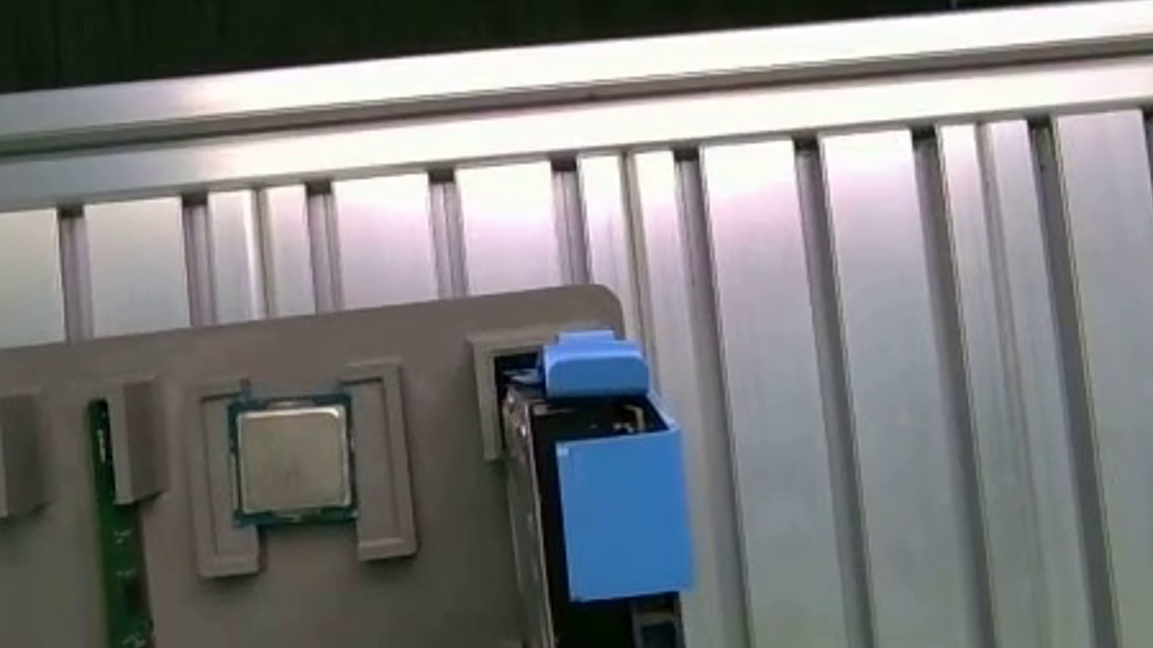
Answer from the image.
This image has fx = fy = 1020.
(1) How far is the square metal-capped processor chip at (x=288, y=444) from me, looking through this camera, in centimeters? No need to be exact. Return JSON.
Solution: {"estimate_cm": 30}
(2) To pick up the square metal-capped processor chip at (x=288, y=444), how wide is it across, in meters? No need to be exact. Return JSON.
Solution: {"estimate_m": 0.03}
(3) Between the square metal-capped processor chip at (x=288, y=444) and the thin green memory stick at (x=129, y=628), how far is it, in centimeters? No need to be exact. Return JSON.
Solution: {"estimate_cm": 7}
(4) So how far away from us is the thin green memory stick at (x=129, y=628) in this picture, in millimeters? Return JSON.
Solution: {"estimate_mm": 293}
